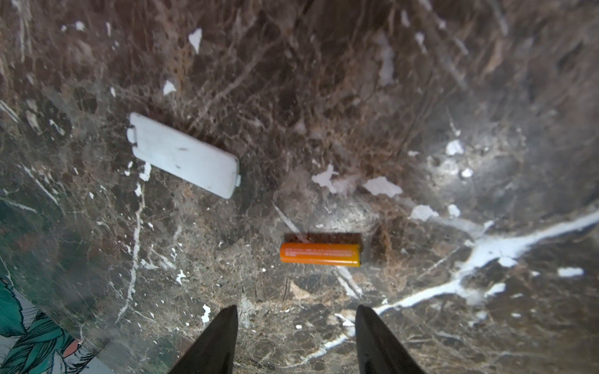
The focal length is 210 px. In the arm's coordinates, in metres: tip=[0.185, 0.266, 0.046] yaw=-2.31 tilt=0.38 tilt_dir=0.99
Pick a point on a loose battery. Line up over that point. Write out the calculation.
Loose battery: pixel (320, 255)
Where the gripper would land: (311, 269)
Error right in the picture ≈ 0.005 m
Error up in the picture ≈ 0.011 m
Picture right, in the arm's axes = (cos(yaw), sin(yaw)) = (cos(-2.31), sin(-2.31)) = (-0.674, -0.739)
Picture up, in the arm's axes = (-sin(yaw), cos(yaw)) = (0.739, -0.674)
Move = error right × picture right + error up × picture up = 0.005 × (-0.674, -0.739) + 0.011 × (0.739, -0.674) = (0.005, -0.011) m
Target = tip + move = (0.185, 0.266) + (0.005, -0.011) = (0.190, 0.255) m
Distance to move = √(0.005² + (-0.011)²) = 0.012 m
Lined up before moving (within 0.02 m)? 0.012 < 0.02, so yes
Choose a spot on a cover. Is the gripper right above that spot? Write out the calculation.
Cover: pixel (185, 155)
Where the gripper would land: (311, 269)
Error right in the picture ≈ -0.071 m
Error up in the picture ≈ 0.051 m
Picture right, in the arm's axes = (cos(yaw), sin(yaw)) = (cos(-2.31), sin(-2.31)) = (-0.674, -0.739)
Picture up, in the arm's axes = (-sin(yaw), cos(yaw)) = (0.739, -0.674)
Move = error right × picture right + error up × picture up = -0.071 × (-0.674, -0.739) + 0.051 × (0.739, -0.674) = (0.086, 0.018) m
Target = tip + move = (0.185, 0.266) + (0.086, 0.018) = (0.271, 0.284) m
Distance to move = √(0.086² + 0.018²) = 0.088 m
Lined up (within 0.02 m)? 0.088 ≥ 0.02, so no
